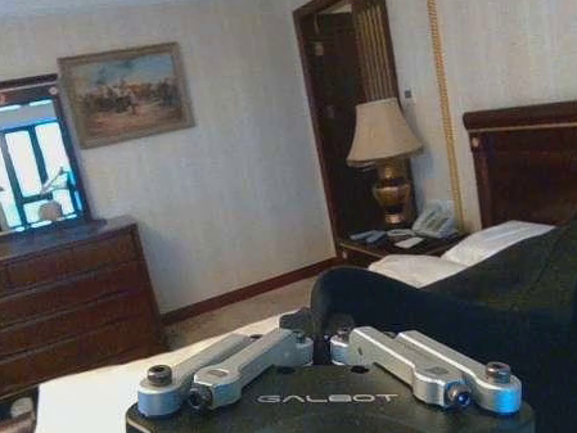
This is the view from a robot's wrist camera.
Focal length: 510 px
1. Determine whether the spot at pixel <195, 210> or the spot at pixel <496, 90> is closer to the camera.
The spot at pixel <496, 90>.
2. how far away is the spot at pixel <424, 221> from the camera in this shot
2.63 m.
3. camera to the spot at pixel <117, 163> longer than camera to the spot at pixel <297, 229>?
No.
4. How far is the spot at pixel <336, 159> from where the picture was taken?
3.89 m.
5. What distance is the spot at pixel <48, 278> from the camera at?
2.90 m.
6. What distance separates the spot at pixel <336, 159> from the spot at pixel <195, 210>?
1.12 m.
